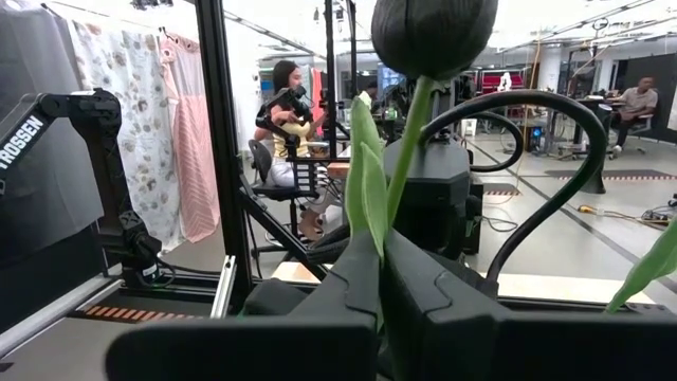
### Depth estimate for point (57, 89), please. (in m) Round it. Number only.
2.0

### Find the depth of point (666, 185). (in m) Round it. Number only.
3.8

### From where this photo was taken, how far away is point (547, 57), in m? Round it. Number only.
4.8

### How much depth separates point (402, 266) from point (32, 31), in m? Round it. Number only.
1.8

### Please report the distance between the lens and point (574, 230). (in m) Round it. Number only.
2.9

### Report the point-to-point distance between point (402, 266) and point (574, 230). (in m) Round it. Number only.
3.5

